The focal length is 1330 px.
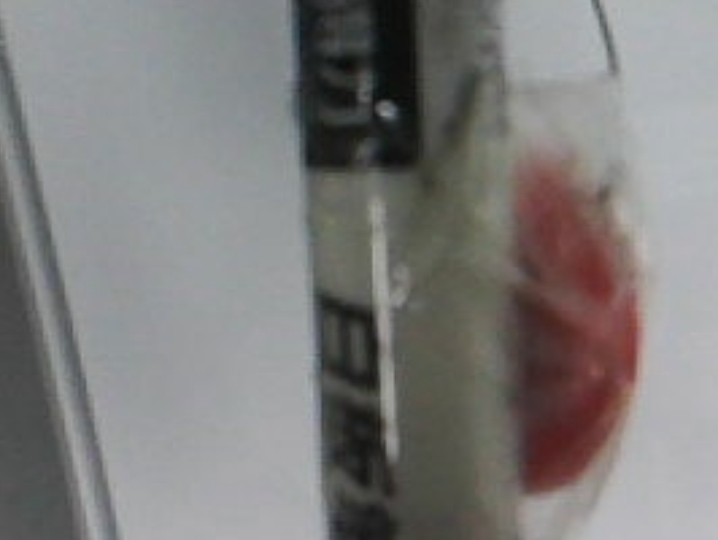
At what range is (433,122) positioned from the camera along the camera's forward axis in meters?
0.095

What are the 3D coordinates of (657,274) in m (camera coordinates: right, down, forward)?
(0.059, 0.001, 0.260)

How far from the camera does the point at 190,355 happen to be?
35.3 centimetres

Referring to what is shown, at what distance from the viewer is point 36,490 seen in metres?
1.104

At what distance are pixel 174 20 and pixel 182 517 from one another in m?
0.135

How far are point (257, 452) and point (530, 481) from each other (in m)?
0.243

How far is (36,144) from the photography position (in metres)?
0.379

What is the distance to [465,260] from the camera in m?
0.097

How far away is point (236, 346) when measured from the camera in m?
0.340

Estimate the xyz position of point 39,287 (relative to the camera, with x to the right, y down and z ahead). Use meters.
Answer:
(-0.092, 0.005, 0.390)

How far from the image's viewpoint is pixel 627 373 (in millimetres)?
111

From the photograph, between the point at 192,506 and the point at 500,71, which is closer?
the point at 500,71

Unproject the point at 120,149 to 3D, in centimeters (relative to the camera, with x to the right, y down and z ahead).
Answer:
(-6.3, -3.1, 35.6)

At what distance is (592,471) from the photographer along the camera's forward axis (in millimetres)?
115

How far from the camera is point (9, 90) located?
38.1 centimetres

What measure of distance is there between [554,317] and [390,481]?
0.019 metres

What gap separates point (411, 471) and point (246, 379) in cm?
24.4

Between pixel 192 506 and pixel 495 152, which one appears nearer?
pixel 495 152
